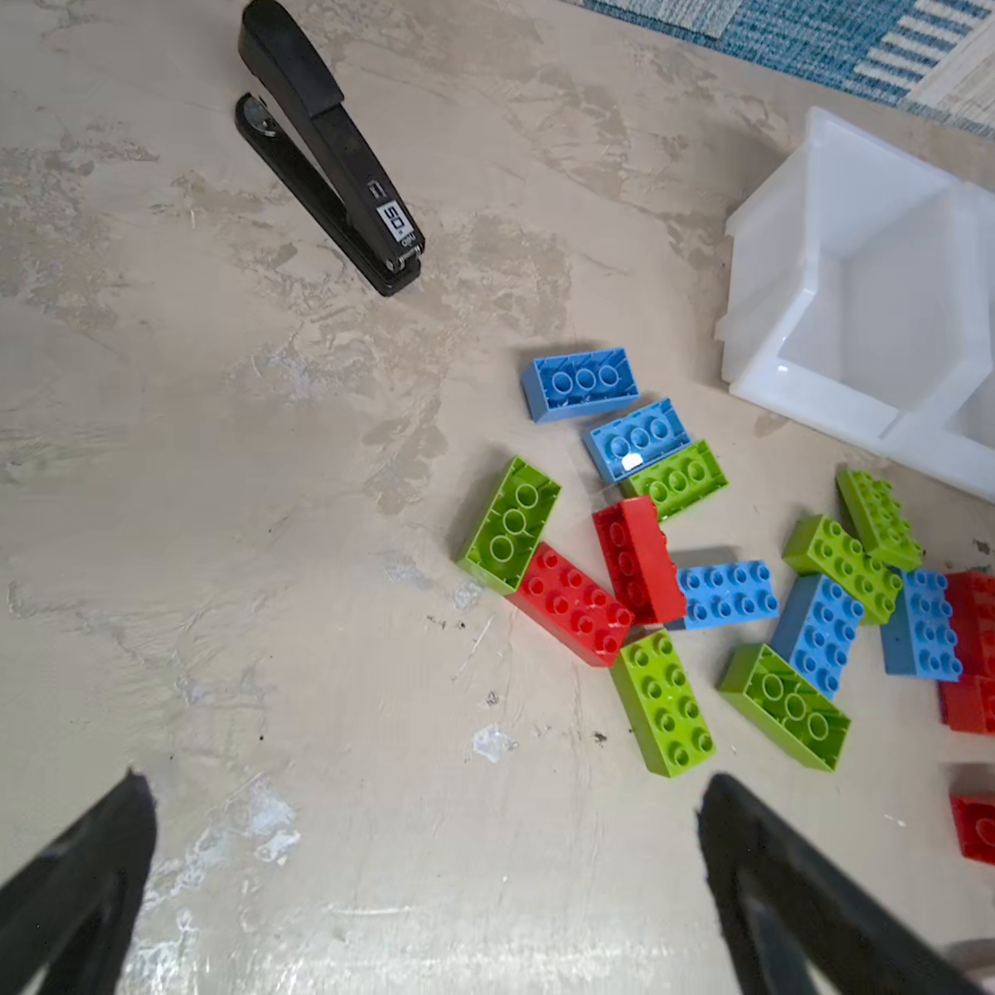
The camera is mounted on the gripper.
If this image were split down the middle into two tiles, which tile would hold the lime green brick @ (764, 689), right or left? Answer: right
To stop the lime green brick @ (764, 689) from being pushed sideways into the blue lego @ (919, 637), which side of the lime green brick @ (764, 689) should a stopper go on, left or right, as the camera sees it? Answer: right
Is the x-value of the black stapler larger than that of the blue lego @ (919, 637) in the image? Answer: no
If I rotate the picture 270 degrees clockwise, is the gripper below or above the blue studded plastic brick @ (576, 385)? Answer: below
